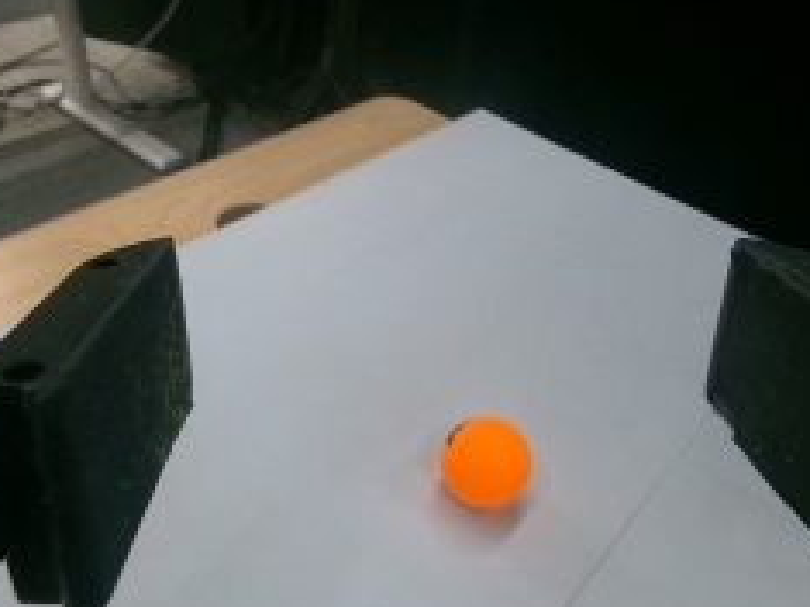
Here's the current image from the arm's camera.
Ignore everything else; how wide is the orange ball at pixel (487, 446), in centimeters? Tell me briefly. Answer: Best guess: 3.7cm.
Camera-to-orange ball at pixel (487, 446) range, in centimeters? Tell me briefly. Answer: The orange ball at pixel (487, 446) sits about 31.8cm away.
